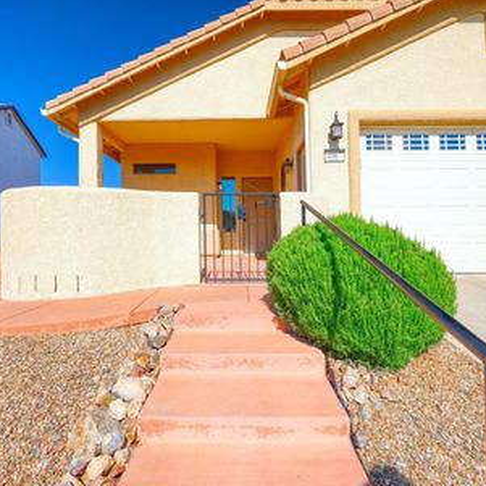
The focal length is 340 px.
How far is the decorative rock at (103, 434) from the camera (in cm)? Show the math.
Edge pixels: (102, 408), (102, 454)
Real span ~ 30.2 cm
Span in the image = 454 - 408 = 46 px
Depth = focal length * real span / span in the image = 340 * 30.2 / 46 = 223.2 cm
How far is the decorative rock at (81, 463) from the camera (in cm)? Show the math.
Edge pixels: (85, 453), (73, 475)
Real span ~ 15.4 cm
Span in the image = sqrt((85 - 73)**2 + (475 - 453)**2) = 25 px
Depth = focal length * real span / span in the image = 340 * 15.4 / 25 = 209.4 cm
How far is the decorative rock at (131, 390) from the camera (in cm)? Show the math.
Edge pixels: (111, 389), (146, 389)
Real span ~ 25.9 cm
Span in the image = 146 - 111 = 35 px
Depth = focal length * real span / span in the image = 340 * 25.9 / 35 = 251.6 cm
